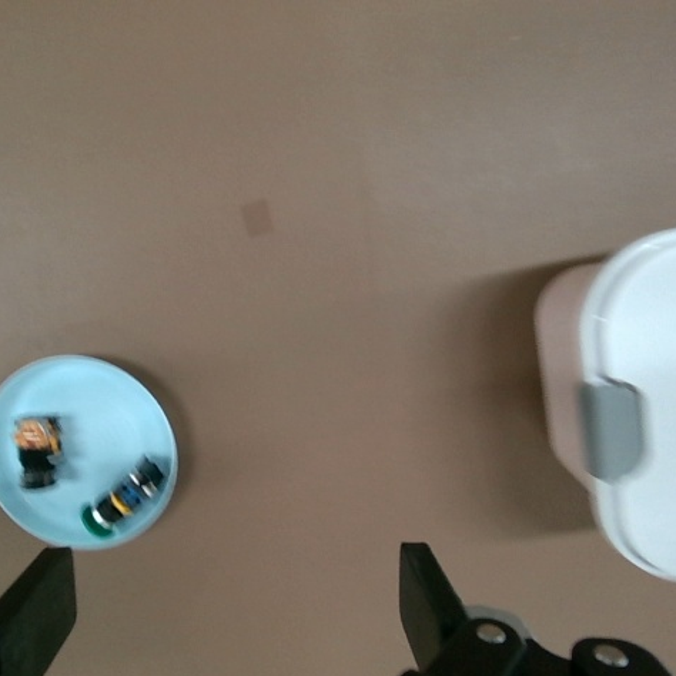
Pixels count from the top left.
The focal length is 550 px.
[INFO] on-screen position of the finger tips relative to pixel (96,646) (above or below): above
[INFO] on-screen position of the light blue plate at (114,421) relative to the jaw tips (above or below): above
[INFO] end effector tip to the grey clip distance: 29.5 cm
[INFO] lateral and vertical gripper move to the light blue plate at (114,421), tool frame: 14.2 cm to the left; 3.8 cm down
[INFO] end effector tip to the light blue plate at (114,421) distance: 38.5 cm
